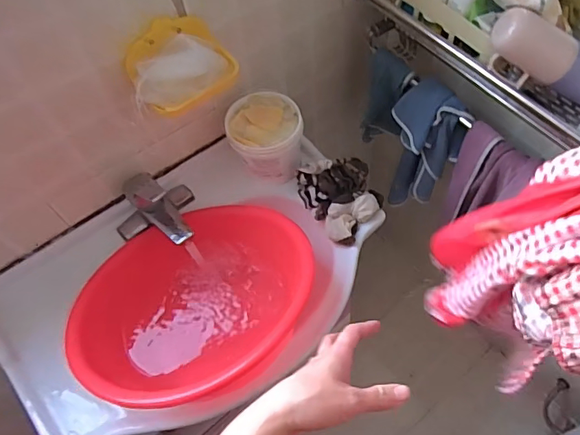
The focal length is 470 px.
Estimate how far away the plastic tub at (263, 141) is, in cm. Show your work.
Edges: (267, 91), (267, 178)
True span ≈ 15.3 cm
Span in pixels = 178 - 91 = 87 px
Distance = focal length × true span / span in pixels = 470 × 15.3 / 87 = 82.7 cm
